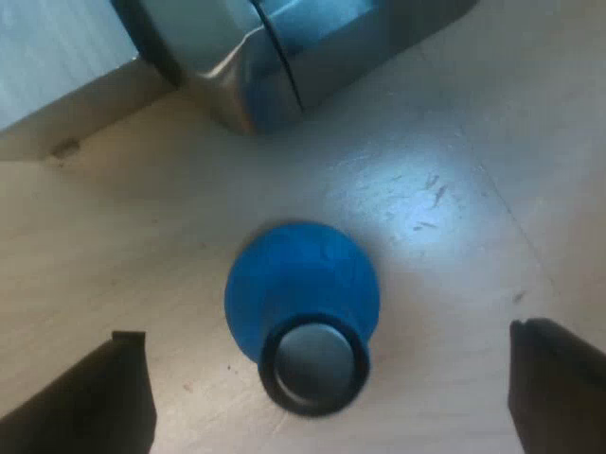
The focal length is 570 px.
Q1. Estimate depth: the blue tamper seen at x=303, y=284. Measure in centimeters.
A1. 15.5

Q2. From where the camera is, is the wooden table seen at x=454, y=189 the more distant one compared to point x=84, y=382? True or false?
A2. true

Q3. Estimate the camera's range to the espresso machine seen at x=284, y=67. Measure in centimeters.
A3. 13.8

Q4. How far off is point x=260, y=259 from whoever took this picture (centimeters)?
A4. 17.8

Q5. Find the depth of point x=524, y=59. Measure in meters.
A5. 0.192

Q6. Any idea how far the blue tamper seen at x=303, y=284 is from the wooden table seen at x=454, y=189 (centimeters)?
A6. 7.1

